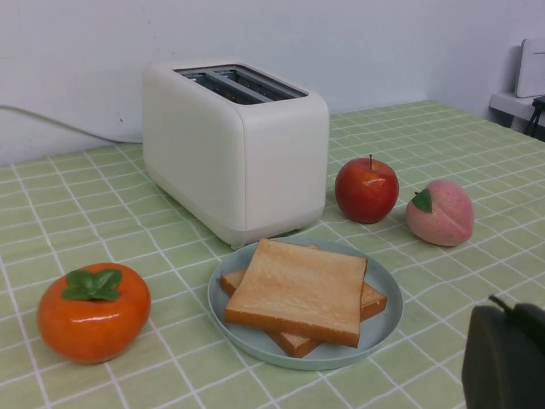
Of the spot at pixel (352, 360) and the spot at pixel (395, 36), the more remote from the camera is the spot at pixel (395, 36).
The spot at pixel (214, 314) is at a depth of 45.3 cm.
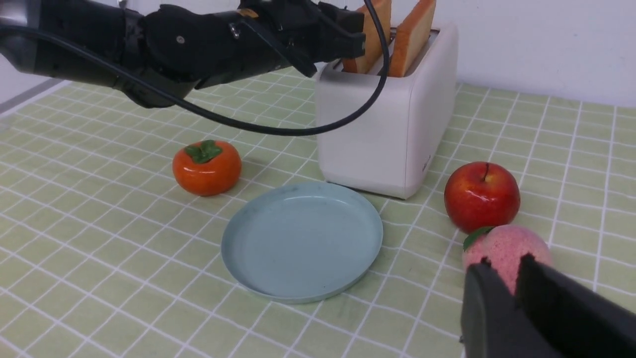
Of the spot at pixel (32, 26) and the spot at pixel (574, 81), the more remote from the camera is the spot at pixel (574, 81).
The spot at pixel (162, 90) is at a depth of 33.9 cm.
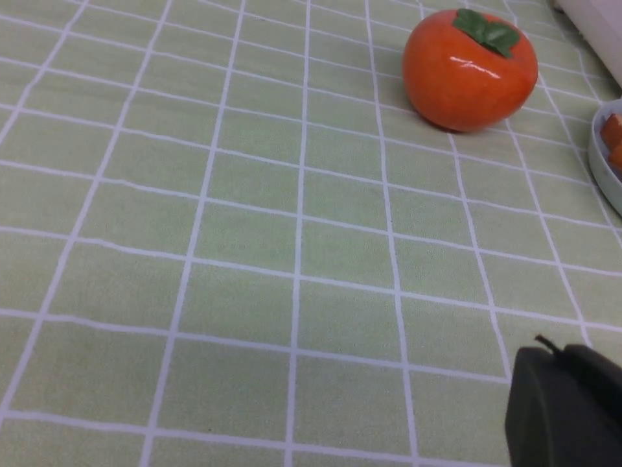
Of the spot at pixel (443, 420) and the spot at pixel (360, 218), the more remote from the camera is the spot at pixel (360, 218).
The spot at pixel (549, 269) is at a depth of 30.3 cm.
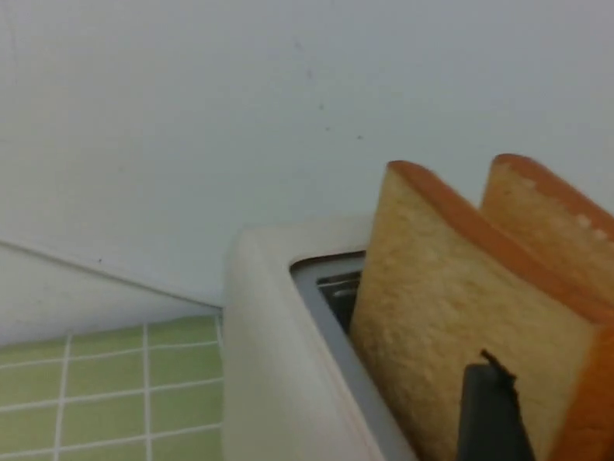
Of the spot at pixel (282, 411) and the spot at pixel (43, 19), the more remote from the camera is the spot at pixel (43, 19).
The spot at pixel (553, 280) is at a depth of 16.8 cm.
